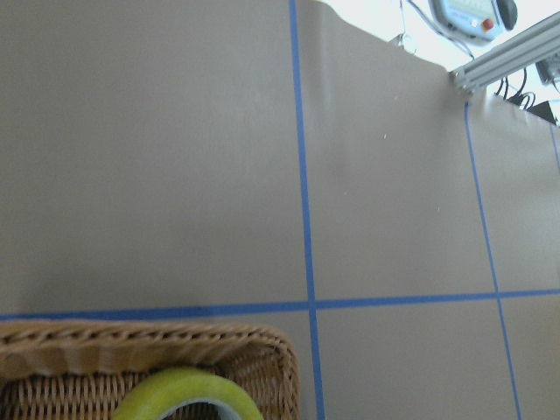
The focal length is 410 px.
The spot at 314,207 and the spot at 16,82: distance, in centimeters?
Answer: 32.0 centimeters
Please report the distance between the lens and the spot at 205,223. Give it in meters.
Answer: 0.403 meters
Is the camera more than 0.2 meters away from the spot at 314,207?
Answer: yes
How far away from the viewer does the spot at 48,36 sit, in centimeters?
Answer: 35.7 centimeters
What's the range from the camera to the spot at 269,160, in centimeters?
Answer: 46.7 centimeters
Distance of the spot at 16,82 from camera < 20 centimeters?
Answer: no
